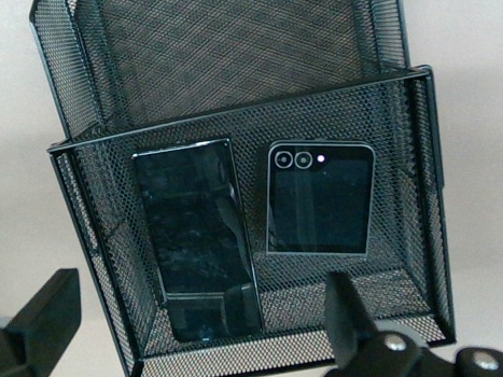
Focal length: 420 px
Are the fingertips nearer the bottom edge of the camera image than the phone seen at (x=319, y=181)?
Yes.
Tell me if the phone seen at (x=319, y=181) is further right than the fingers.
Yes.
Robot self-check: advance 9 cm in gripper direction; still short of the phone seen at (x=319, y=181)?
Yes.
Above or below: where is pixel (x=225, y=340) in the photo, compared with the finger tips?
Below.
